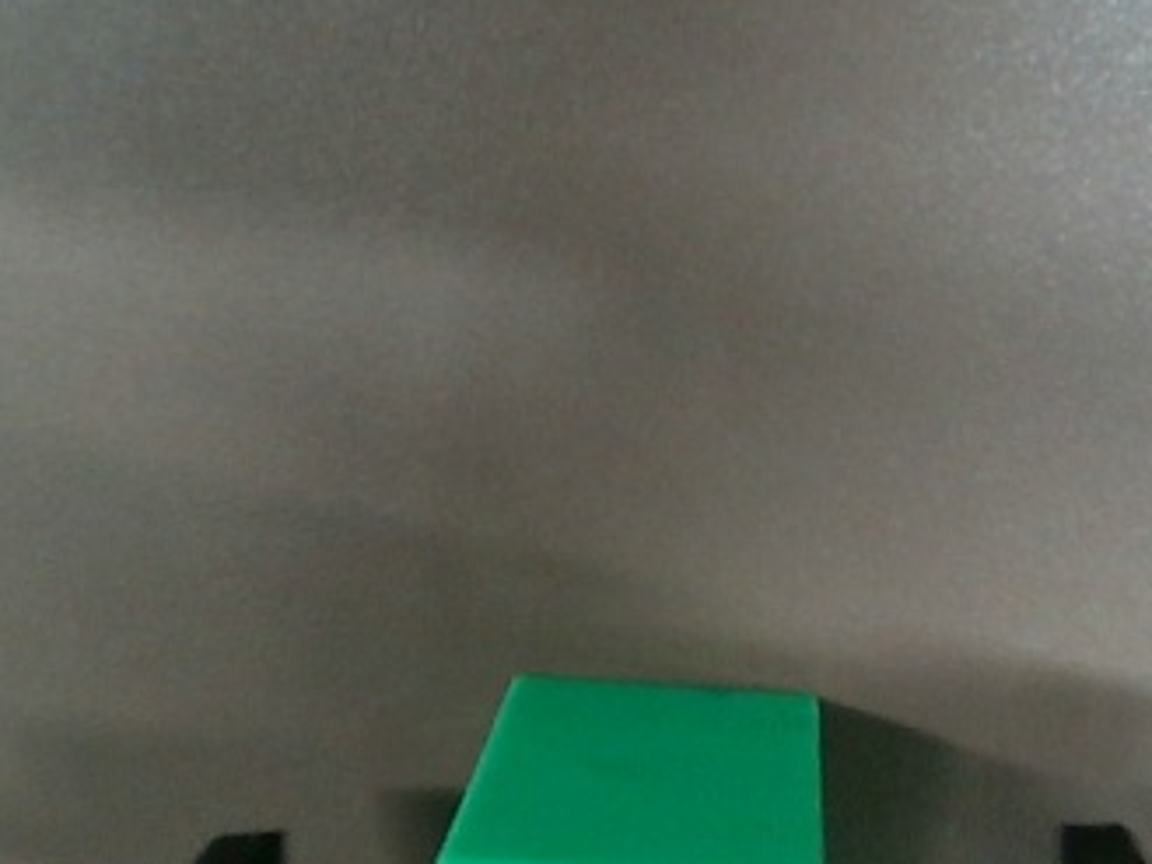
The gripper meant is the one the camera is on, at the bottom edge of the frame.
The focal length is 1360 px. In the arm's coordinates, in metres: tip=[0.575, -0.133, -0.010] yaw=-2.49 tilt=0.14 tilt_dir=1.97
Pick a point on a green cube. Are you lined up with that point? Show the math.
Green cube: at (635, 848)
Going straight down, the gripper lands at: (675, 854)
Offset right in the image ≈ 0.000 m
Offset up in the image ≈ 0.024 m
Image right, in the arm's axes = (cos(yaw), sin(yaw)) = (cos(-2.49), sin(-2.49)) = (-0.795, -0.606)
Image up, in the arm's axes = (-sin(yaw), cos(yaw)) = (0.606, -0.795)
Move = offset right × image right + offset up × image up = 0.000 × (-0.795, -0.606) + 0.024 × (0.606, -0.795) = (0.015, -0.019) m
Target = tip + move = (0.575, -0.133) + (0.015, -0.019) = (0.590, -0.152) m
Distance to move = √(0.015² + (-0.019)²) = 0.024 m
Lined up (within 0.02 m)? 0.024 ≥ 0.02, so no
